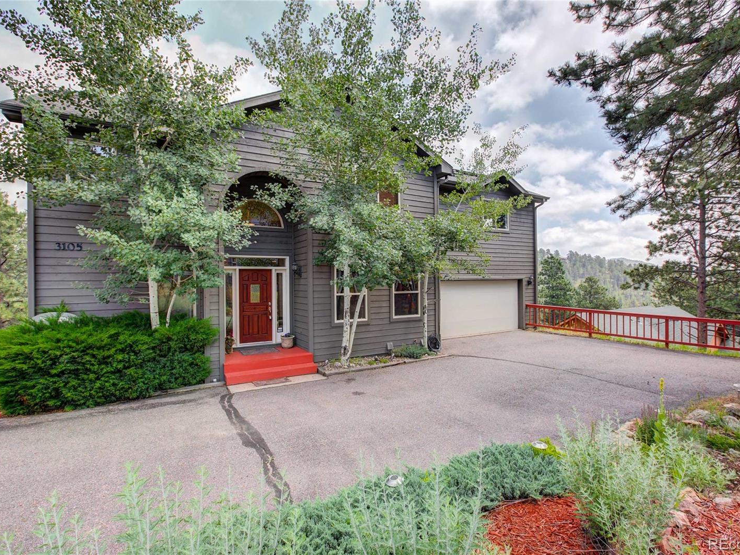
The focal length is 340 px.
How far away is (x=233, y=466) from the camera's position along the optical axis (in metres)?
3.48

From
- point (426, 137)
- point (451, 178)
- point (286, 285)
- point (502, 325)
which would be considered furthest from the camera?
point (502, 325)

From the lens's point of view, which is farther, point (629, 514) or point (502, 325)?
point (502, 325)

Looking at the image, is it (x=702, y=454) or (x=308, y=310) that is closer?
(x=702, y=454)

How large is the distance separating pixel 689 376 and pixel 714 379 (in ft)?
1.08

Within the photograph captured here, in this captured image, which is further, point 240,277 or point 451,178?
point 451,178

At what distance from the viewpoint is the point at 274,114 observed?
239 inches

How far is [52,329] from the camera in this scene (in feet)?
16.5

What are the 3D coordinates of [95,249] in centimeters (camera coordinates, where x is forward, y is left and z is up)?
(614, 487, 51)

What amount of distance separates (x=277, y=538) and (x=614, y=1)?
5.59 metres

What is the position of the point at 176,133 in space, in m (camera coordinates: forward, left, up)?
(5.56, 3.12, 2.34)

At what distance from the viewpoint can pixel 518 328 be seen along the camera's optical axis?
12.5 meters

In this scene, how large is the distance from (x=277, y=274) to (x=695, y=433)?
751 cm

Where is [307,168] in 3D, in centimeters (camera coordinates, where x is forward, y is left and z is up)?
(663, 121, 213)

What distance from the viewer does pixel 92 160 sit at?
5.20 meters

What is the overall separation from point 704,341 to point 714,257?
16.6ft

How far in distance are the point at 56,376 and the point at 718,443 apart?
782 centimetres

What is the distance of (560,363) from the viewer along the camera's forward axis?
7320mm

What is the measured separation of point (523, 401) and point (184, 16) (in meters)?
7.95

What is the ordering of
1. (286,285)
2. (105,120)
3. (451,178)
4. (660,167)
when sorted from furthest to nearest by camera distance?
(451,178) > (286,285) > (105,120) > (660,167)

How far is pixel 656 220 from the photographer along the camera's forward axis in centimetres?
1247

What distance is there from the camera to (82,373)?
500cm

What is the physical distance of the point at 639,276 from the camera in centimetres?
1346
